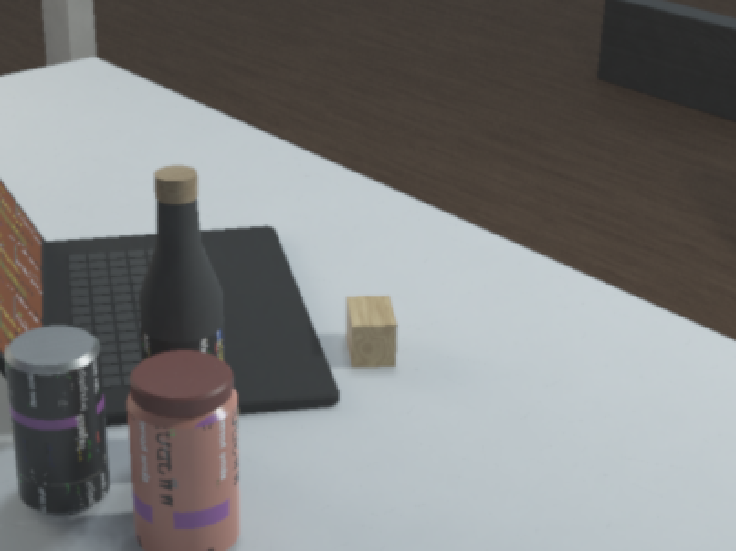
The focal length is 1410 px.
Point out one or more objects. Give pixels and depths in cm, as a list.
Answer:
- jar (185, 457): 90.1 cm
- can (57, 418): 95.2 cm
- laptop (81, 274): 131.8 cm
- block (371, 331): 118.1 cm

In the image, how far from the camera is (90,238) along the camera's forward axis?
1396 mm

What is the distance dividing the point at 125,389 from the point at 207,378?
23.8 cm

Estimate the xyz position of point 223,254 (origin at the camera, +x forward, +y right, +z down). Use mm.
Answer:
(1367, -141, -20)

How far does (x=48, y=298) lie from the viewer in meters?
1.27

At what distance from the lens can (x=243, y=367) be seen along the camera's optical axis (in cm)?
116.5

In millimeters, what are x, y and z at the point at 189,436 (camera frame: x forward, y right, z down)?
(895, -114, 103)

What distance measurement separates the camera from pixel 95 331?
1215 mm

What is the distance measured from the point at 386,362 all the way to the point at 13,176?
59.5 centimetres

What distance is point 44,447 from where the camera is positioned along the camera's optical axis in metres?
0.96

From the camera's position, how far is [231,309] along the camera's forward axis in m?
1.26

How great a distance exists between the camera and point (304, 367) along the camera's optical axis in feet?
3.83

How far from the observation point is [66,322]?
1.23 m
